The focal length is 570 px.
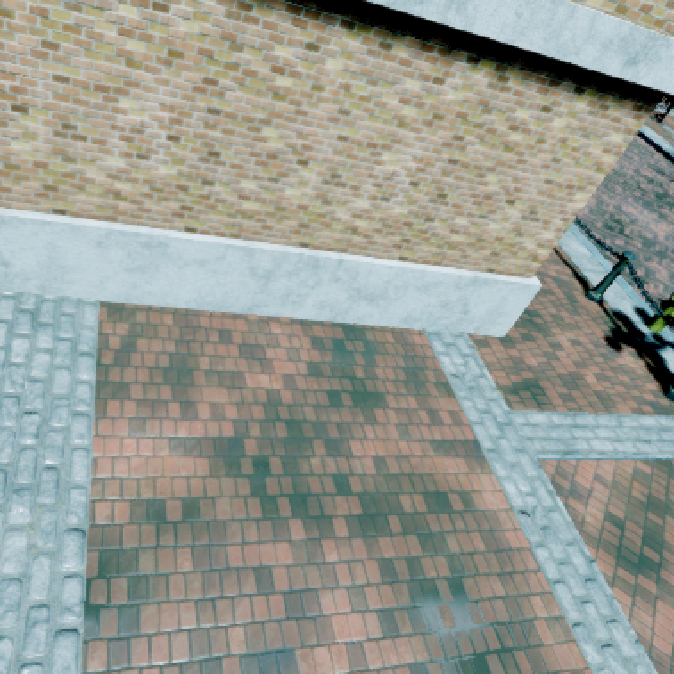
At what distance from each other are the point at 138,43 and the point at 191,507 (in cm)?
349

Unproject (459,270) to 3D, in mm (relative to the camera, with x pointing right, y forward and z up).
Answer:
(1362, 6623, 748)

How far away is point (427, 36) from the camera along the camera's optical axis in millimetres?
4700

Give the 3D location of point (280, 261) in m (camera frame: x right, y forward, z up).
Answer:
(-0.58, 5.78, 0.76)

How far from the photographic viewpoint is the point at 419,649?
4.13 meters

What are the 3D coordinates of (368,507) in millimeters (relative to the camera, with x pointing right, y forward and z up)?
(255, 4890, -1470)

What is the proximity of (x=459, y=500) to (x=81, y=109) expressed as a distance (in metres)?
4.61

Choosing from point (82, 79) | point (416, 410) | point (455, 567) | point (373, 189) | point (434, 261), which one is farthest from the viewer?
point (434, 261)

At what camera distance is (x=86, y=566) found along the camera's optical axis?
3714mm

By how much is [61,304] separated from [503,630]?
189 inches

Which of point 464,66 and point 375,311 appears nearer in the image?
point 464,66

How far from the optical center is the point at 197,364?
17.7 feet

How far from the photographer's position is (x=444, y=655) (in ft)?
13.7

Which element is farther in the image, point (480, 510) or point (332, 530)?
point (480, 510)

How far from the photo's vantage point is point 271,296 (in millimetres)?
6084

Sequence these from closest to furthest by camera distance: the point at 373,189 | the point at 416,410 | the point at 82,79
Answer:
the point at 82,79
the point at 373,189
the point at 416,410

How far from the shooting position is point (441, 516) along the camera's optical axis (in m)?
5.09

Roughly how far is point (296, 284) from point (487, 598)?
3437 millimetres

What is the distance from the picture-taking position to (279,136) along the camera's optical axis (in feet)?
16.3

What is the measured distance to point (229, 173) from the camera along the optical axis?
5074 millimetres

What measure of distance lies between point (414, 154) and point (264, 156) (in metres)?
1.41

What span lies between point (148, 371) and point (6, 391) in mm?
1181

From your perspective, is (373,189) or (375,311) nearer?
(373,189)
